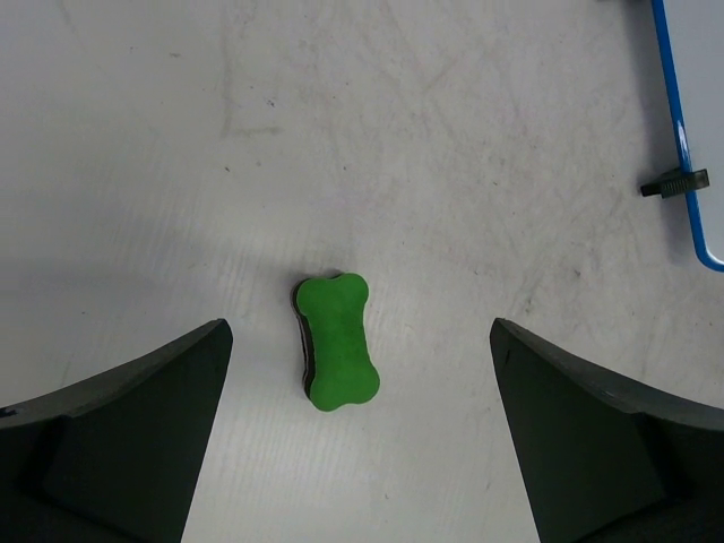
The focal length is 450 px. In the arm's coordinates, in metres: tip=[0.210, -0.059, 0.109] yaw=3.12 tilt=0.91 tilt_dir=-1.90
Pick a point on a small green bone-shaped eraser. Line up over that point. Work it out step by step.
Small green bone-shaped eraser: at (336, 356)
Going straight down, the gripper lands at: (303, 307)
Offset right in the picture ≈ 0.017 m
Offset up in the picture ≈ -0.027 m
Picture right, in the arm's axes = (cos(yaw), sin(yaw)) = (cos(3.12), sin(3.12)) = (-1.000, 0.022)
Picture up, in the arm's axes = (-sin(yaw), cos(yaw)) = (-0.022, -1.000)
Move = offset right * picture right + offset up * picture up = 0.017 * (-1.000, 0.022) + (-0.027) * (-0.022, -1.000) = (-0.016, 0.027) m
Target = tip + move = (0.210, -0.059) + (-0.016, 0.027) = (0.194, -0.032) m
Length of the move = sqrt((-0.016)^2 + 0.027^2) = 0.031 m
Lined up already (within 0.02 m)? 0.031 >= 0.02, so no
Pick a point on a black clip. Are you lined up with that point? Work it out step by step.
Black clip: at (673, 181)
Going straight down, the gripper lands at: (303, 307)
Offset right in the picture ≈ 0.275 m
Offset up in the picture ≈ 0.082 m
Picture right, in the arm's axes = (cos(yaw), sin(yaw)) = (cos(3.12), sin(3.12)) = (-1.000, 0.022)
Picture up, in the arm's axes = (-sin(yaw), cos(yaw)) = (-0.022, -1.000)
Move = offset right * picture right + offset up * picture up = 0.275 * (-1.000, 0.022) + 0.082 * (-0.022, -1.000) = (-0.277, -0.076) m
Target = tip + move = (0.210, -0.059) + (-0.277, -0.076) = (-0.067, -0.135) m
Length of the move = sqrt((-0.277)^2 + (-0.076)^2) = 0.287 m
Lined up (within 0.02 m)? 0.287 >= 0.02, so no
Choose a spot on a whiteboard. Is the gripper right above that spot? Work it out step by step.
Whiteboard: at (684, 125)
Going straight down, the gripper lands at: (303, 307)
Offset right in the picture ≈ 0.280 m
Offset up in the picture ≈ 0.122 m
Picture right, in the arm's axes = (cos(yaw), sin(yaw)) = (cos(3.12), sin(3.12)) = (-1.000, 0.022)
Picture up, in the arm's axes = (-sin(yaw), cos(yaw)) = (-0.022, -1.000)
Move = offset right * picture right + offset up * picture up = 0.280 * (-1.000, 0.022) + 0.122 * (-0.022, -1.000) = (-0.283, -0.116) m
Target = tip + move = (0.210, -0.059) + (-0.283, -0.116) = (-0.073, -0.175) m
Length of the move = sqrt((-0.283)^2 + (-0.116)^2) = 0.306 m
Lined up (within 0.02 m)? 0.306 >= 0.02, so no
